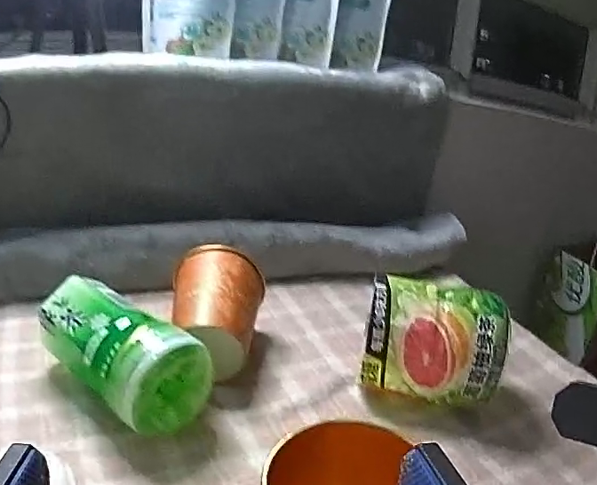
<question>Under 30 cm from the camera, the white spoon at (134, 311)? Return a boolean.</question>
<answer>Not found</answer>
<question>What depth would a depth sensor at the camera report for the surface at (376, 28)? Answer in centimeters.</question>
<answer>64.7 cm</answer>
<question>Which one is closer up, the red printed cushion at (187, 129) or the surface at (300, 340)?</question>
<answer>Not in view</answer>
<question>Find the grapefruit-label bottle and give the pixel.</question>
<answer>(436, 350)</answer>
